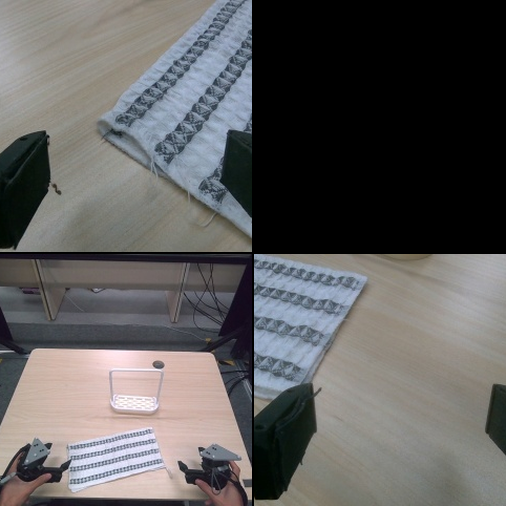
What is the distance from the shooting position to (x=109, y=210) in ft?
0.39

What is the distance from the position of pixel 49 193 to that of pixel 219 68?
14.7 cm

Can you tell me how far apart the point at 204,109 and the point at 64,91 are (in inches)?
3.88

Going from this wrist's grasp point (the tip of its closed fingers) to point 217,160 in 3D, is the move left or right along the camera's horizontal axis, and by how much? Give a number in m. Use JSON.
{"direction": "right", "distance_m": 0.046}

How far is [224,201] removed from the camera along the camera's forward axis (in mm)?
121

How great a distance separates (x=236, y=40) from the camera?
0.19m

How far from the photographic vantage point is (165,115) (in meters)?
0.15

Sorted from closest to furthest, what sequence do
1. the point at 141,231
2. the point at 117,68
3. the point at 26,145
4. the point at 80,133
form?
the point at 26,145
the point at 141,231
the point at 80,133
the point at 117,68

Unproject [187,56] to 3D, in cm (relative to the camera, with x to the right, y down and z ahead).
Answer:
(4.8, -5.5, 18.2)

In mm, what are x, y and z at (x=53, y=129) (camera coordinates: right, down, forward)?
(-48, 2, 147)

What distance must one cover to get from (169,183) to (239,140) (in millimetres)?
52

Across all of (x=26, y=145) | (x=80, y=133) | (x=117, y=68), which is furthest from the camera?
(x=117, y=68)

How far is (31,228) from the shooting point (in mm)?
115

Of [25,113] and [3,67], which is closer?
[25,113]

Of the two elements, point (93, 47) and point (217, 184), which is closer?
point (217, 184)

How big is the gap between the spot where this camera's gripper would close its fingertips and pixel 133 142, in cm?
3.0

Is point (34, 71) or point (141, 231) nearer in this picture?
point (141, 231)

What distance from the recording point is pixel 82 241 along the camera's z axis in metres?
0.11

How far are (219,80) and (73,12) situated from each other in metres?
0.15

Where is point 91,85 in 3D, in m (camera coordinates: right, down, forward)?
(-0.026, -0.030, 0.168)

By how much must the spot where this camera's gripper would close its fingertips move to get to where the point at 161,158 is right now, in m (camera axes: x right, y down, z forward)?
(0.014, 0.012, 0.022)

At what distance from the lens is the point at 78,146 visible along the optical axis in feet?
0.46

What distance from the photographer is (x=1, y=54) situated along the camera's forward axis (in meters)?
0.19

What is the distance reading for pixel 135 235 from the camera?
11.3cm

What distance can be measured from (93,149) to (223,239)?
8.3 cm

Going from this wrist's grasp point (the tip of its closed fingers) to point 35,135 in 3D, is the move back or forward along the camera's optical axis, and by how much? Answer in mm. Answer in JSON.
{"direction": "back", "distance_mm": 23}

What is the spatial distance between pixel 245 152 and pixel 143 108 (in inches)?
3.20
